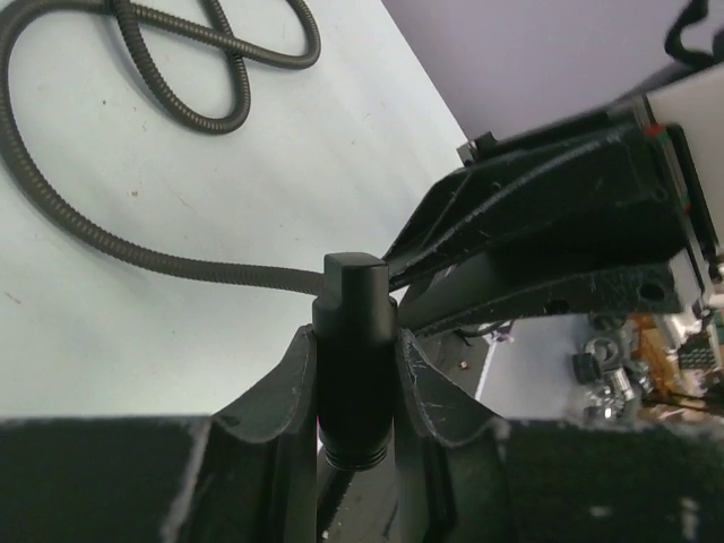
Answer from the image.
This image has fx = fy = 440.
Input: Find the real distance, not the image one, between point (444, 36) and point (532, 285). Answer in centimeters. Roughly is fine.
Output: 68 cm
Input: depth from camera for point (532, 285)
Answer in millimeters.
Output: 166 mm
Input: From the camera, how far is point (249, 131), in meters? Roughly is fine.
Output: 0.41 m
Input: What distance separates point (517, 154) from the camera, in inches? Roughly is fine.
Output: 7 in
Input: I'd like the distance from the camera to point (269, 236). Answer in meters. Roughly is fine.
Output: 0.39 m
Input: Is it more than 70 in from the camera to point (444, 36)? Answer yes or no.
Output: No
